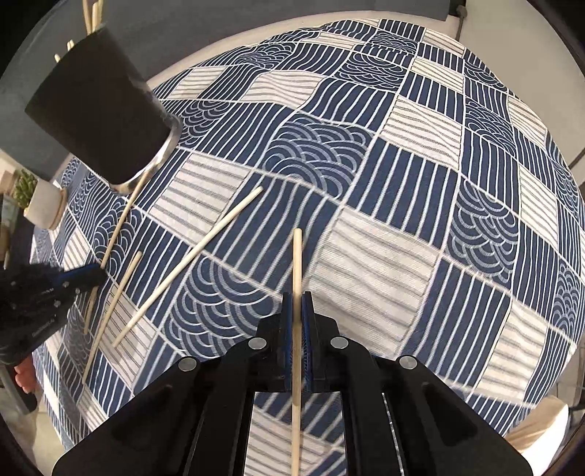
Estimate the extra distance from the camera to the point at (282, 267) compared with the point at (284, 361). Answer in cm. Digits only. 6.6
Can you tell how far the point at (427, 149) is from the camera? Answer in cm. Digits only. 14.9
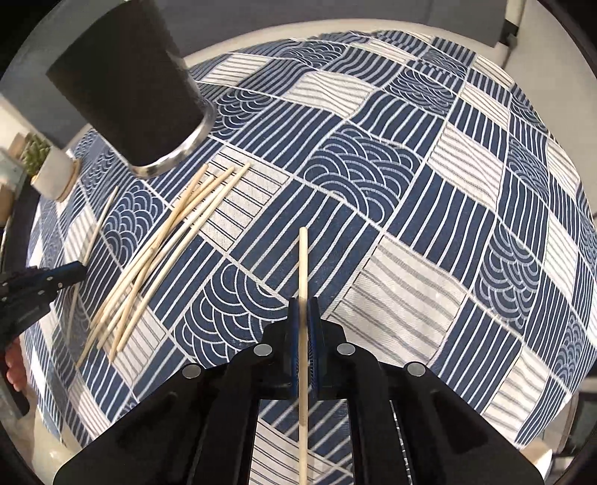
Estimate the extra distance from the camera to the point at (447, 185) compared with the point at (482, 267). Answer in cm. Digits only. 2.1
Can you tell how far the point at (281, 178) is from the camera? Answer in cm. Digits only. 16.3
